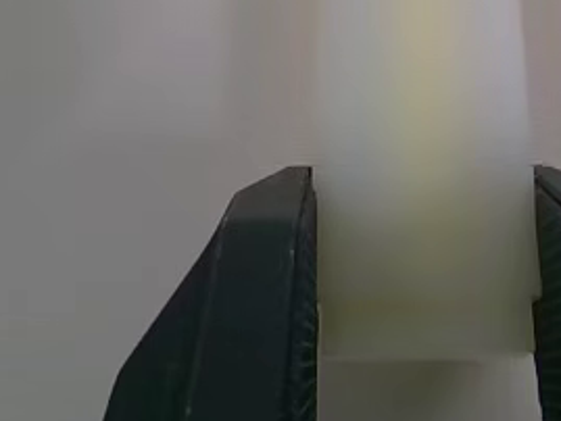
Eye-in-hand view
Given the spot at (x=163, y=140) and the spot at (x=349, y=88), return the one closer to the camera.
The spot at (x=349, y=88).
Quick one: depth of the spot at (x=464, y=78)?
The camera is 8.6 cm from the spot at (x=464, y=78).
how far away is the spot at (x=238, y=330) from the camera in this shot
6.7 cm from the camera.
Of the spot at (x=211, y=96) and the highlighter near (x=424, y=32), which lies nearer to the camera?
Looks like the highlighter near (x=424, y=32).
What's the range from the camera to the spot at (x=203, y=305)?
The camera is 6.9 cm from the spot at (x=203, y=305).
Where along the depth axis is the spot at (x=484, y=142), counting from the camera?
It's roughly 8.5 cm from the lens.
